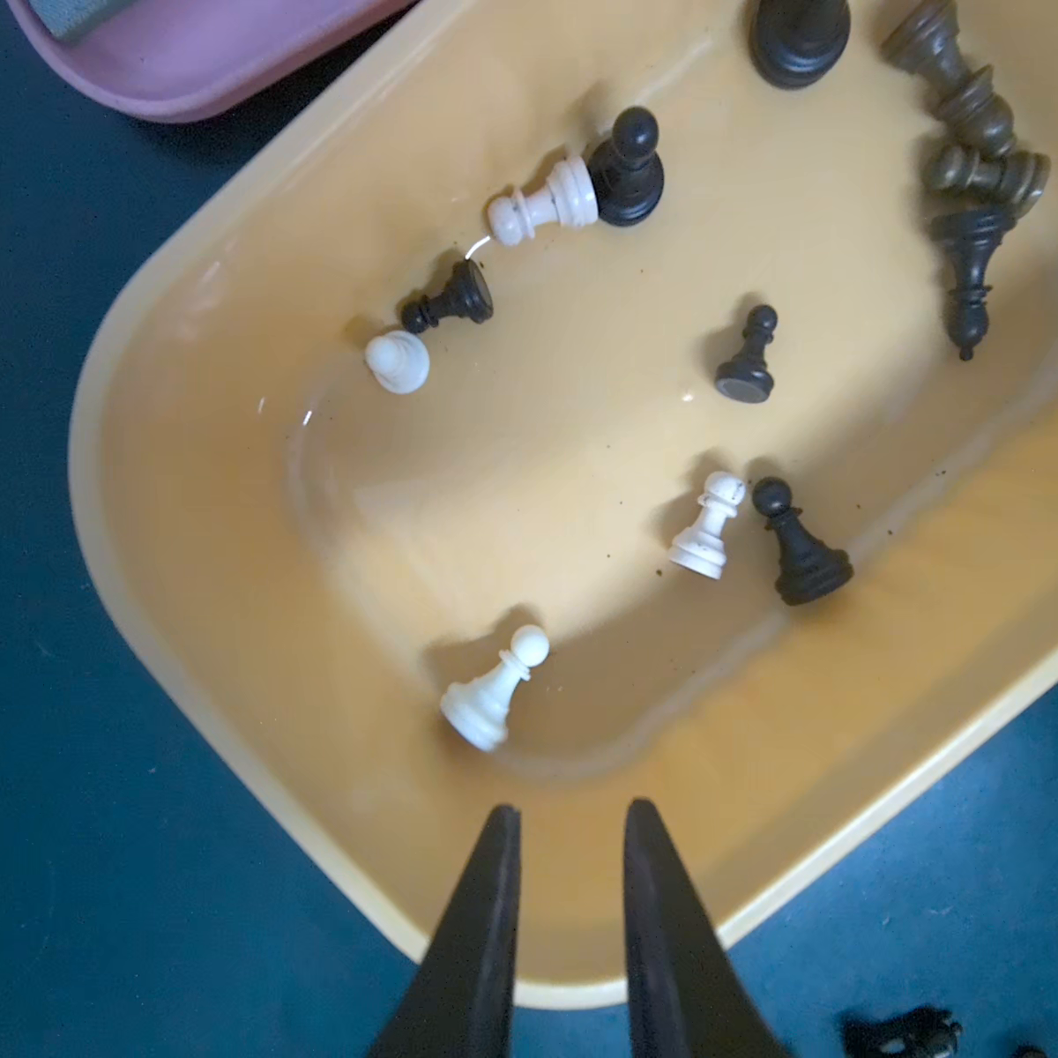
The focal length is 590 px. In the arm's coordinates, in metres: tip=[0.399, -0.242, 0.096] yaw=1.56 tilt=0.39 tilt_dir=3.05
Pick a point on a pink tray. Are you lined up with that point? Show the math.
Pink tray: pixel (209, 73)
Going straight down, the gripper lands at: (562, 673)
Offset right in the picture ~ -0.092 m
Offset up in the picture ~ 0.154 m
Picture right, in the arm's axes = (cos(yaw), sin(yaw)) = (cos(1.56), sin(1.56)) = (0.011, 1.000)
Picture up, in the arm's axes = (-sin(yaw), cos(yaw)) = (-1.000, 0.011)
Move = offset right * picture right + offset up * picture up = -0.092 * (0.011, 1.000) + 0.154 * (-1.000, 0.011) = (-0.155, -0.090) m
Target = tip + move = (0.399, -0.242) + (-0.155, -0.090) = (0.244, -0.332) m
Length of the move = sqrt((-0.155)**2 + (-0.090)**2) = 0.179 m
Lined up (within 0.02 m)? 0.179 >= 0.02, so no
